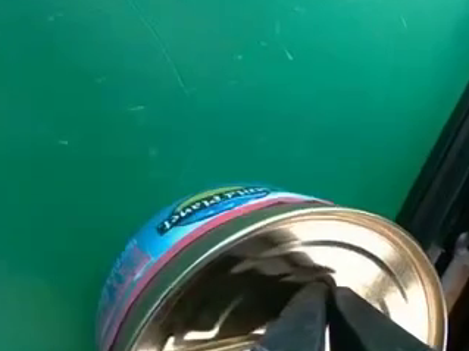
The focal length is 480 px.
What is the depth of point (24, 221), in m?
0.107
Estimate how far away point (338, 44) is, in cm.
12.8
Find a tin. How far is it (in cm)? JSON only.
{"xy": [222, 256], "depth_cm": 9.4}
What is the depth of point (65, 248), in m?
0.113
